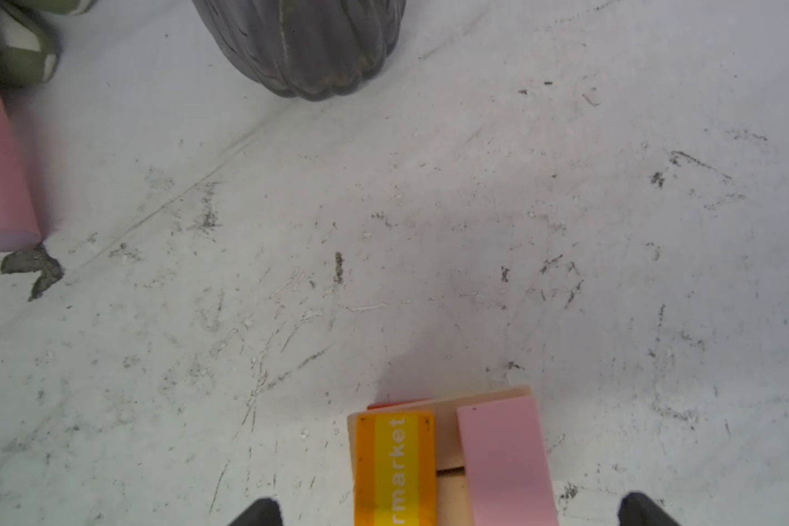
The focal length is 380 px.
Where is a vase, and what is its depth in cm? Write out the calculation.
Location: (301, 31)
Edges: (213, 39), (397, 39)
Span in the image = 397 − 213 = 184 px
Real span ≈ 8.7 cm
Depth = focal length × real span / span in the image = 380 × 8.7 / 184 = 18.0 cm
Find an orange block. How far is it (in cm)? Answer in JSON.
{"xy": [396, 506], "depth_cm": 13.1}
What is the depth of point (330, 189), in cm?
19.6
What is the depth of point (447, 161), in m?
0.20
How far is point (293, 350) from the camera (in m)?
0.18
